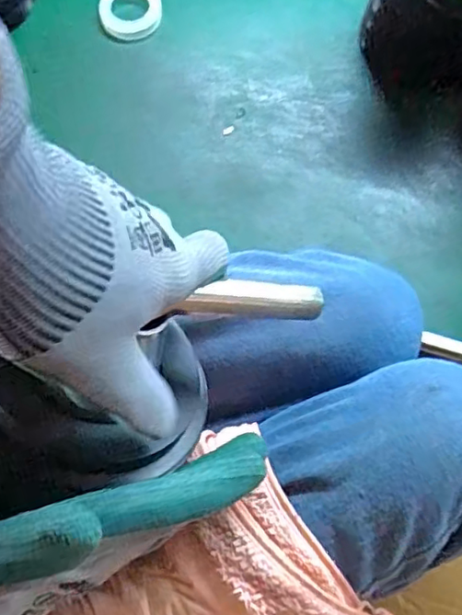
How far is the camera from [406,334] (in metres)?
0.380

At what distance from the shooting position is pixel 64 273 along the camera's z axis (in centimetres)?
17.1

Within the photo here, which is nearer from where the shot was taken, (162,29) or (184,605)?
(184,605)

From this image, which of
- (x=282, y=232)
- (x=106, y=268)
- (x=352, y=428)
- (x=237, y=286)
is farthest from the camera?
(x=282, y=232)

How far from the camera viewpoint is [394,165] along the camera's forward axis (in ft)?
1.808

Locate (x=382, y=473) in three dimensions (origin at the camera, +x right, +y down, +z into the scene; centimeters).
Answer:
(7.7, 8.6, 30.7)

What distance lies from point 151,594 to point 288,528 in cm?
8.2

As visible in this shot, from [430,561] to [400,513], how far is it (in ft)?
0.136

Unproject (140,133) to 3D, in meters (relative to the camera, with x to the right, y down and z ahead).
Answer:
(-0.083, -0.157, 0.555)

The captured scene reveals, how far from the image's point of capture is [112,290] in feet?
0.617

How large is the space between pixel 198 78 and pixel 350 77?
0.139 meters

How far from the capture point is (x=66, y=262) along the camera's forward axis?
0.171 metres

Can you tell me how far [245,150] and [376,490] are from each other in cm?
34.8

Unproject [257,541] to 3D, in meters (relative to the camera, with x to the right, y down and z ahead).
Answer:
(0.013, 0.120, 0.299)

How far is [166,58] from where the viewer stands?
0.576 meters

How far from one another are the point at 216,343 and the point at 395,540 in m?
0.154

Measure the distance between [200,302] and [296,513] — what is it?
12.6cm

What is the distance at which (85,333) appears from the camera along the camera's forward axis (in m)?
0.183

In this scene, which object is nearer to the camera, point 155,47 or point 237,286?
point 237,286

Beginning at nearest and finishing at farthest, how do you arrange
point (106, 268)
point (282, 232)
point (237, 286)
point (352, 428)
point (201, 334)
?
point (106, 268), point (237, 286), point (352, 428), point (201, 334), point (282, 232)

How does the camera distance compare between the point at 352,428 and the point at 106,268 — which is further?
the point at 352,428

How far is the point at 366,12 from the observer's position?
1.906 feet

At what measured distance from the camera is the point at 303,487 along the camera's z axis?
0.312 metres
